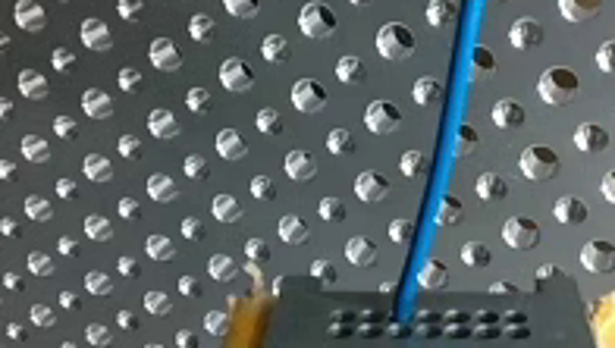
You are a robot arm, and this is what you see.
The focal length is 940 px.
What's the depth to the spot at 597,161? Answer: 8.5 in
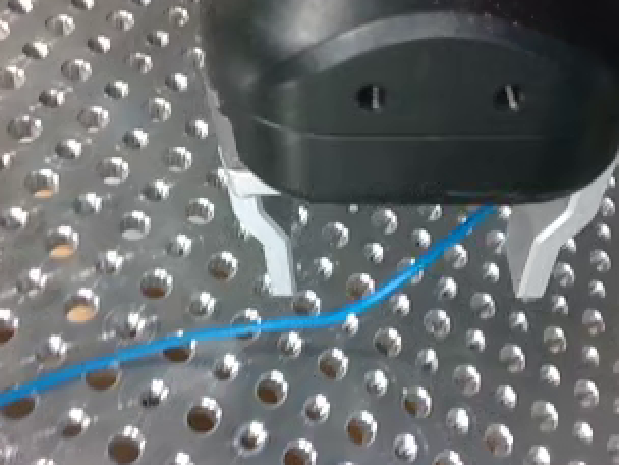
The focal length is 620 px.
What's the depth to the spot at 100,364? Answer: 6.6 in
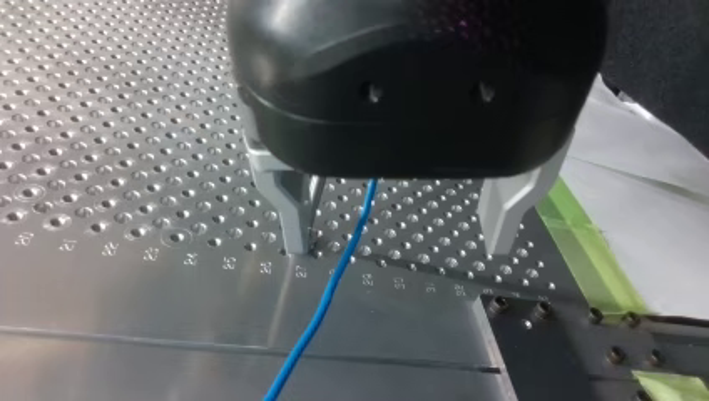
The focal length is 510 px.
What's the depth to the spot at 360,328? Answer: 10.6 in
